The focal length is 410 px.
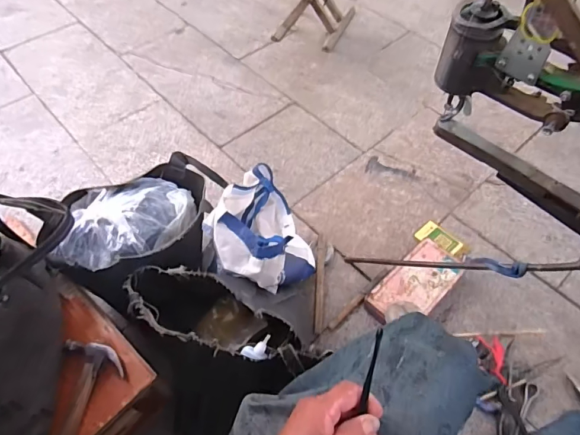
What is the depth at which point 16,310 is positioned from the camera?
491mm

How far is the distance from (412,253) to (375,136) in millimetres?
395

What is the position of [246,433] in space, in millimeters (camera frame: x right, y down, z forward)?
(-45, 221, 423)

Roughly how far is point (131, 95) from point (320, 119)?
0.570 m

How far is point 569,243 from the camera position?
0.927 meters

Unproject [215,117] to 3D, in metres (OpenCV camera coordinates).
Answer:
(-0.217, -0.291, 1.207)

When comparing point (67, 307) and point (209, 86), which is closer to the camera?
point (67, 307)

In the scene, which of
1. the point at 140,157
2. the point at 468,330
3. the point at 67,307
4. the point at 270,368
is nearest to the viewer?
the point at 270,368

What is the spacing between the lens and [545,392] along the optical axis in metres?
0.759

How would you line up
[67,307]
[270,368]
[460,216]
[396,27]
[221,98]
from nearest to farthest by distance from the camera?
[270,368] → [67,307] → [460,216] → [221,98] → [396,27]

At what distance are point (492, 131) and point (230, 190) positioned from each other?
2.691 ft

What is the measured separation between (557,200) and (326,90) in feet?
2.809

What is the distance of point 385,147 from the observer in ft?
3.734

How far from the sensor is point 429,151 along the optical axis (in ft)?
3.700

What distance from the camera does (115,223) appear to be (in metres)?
0.714

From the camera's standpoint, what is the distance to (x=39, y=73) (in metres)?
1.290

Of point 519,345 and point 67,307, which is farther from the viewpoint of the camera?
point 519,345

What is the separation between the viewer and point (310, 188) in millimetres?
1071

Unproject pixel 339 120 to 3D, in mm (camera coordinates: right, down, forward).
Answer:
(143, -282, 1190)

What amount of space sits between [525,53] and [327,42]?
1.030 metres

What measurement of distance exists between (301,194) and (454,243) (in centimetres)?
38.9

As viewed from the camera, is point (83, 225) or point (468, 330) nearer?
point (83, 225)

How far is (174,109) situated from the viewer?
1220 millimetres
